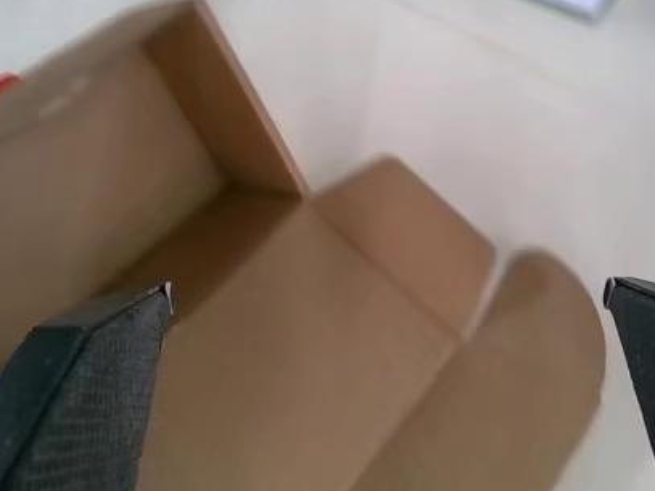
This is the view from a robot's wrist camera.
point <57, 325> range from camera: 0.08 m
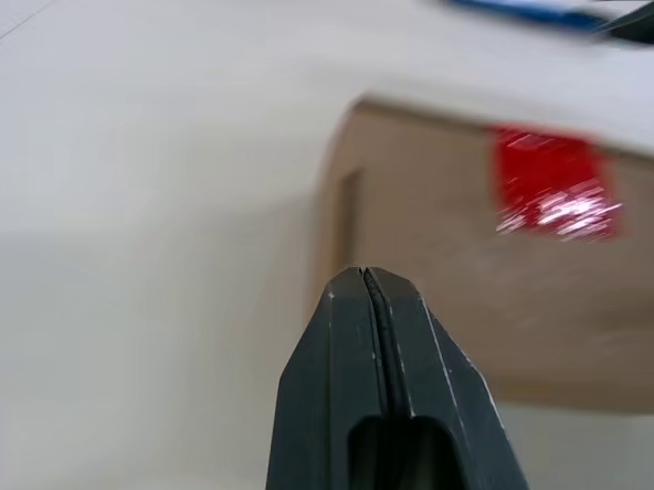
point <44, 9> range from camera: 0.22 m
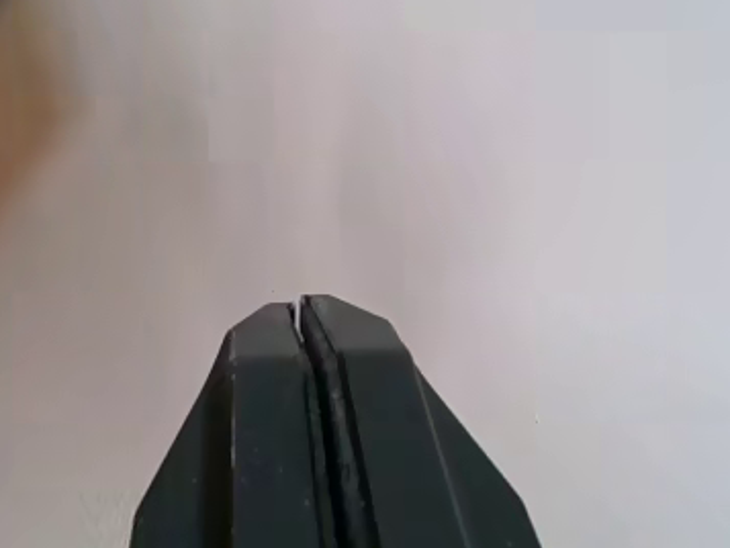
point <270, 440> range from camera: 0.07 m
